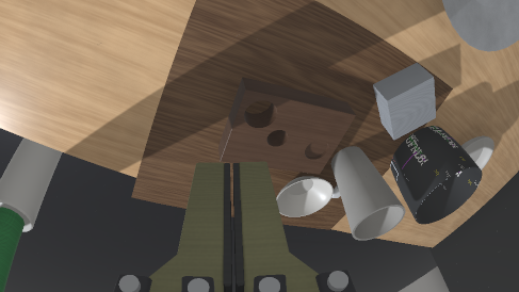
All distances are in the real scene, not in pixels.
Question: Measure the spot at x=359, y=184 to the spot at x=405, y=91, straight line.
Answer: 123 mm

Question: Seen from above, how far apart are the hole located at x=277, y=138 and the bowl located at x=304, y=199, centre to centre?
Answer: 128 mm

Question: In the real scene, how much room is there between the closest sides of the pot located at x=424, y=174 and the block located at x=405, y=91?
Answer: 47 mm

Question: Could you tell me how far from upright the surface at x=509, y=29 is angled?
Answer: 69°

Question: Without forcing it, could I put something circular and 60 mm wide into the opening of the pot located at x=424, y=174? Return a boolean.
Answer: true

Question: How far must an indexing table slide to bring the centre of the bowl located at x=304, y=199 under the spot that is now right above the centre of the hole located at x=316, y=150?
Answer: 94 mm

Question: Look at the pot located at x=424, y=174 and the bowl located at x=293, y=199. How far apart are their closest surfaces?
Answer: 106 mm

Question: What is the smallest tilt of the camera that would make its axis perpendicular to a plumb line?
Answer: 47°

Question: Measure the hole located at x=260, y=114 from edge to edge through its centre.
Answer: 35 mm

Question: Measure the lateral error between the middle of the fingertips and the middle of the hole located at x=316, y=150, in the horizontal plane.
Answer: 197 mm

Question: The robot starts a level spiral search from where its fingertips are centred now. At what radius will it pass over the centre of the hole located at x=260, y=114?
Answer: 111 mm

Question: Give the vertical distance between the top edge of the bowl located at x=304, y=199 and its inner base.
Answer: 24 mm

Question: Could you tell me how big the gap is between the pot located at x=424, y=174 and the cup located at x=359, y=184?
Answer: 43 mm

